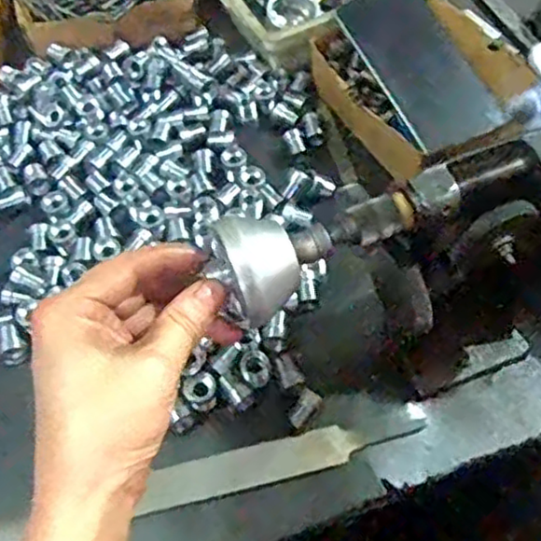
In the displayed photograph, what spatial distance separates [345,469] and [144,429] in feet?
0.637

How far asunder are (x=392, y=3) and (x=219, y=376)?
13.99 inches

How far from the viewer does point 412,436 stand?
45.2 cm

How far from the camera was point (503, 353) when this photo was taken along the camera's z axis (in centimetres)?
47.2

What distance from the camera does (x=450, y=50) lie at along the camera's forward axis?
0.573 m

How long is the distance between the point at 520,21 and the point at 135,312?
51.6 centimetres

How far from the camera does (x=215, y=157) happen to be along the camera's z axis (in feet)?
1.829

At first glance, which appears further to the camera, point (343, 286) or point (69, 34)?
point (69, 34)

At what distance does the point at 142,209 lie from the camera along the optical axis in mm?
532

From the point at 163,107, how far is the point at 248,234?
32.2cm

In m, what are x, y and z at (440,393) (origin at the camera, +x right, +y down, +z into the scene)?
(0.112, 0.080, 0.465)

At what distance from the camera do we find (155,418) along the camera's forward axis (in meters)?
0.281

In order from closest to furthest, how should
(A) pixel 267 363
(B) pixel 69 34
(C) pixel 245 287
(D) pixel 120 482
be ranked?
(D) pixel 120 482
(C) pixel 245 287
(A) pixel 267 363
(B) pixel 69 34

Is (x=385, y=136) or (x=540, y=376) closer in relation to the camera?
(x=540, y=376)

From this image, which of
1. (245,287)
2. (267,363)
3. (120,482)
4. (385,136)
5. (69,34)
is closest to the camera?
(120,482)

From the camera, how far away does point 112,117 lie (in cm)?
58.8

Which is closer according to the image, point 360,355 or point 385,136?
point 360,355

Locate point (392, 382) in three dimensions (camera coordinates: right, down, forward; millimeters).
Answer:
(80, 74, 466)

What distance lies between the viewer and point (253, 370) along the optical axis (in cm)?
45.9

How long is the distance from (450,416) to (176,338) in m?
0.236

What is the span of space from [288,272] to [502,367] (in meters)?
0.221

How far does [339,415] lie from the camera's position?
0.453m

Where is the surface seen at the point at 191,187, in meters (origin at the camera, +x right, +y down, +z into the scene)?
(-0.064, -0.067, 0.544)
